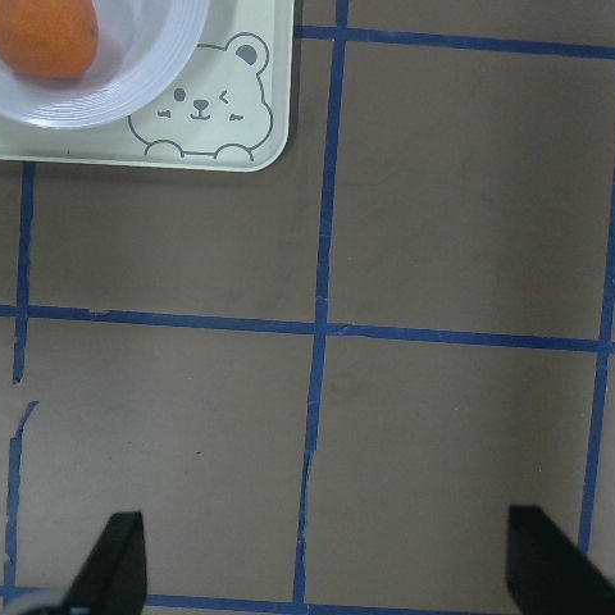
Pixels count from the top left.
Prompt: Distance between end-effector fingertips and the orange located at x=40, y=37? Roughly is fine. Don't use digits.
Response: Forty centimetres.

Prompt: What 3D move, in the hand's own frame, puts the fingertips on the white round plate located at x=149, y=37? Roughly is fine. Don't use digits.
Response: Left by twelve centimetres, up by twenty-four centimetres, forward by thirty-three centimetres.

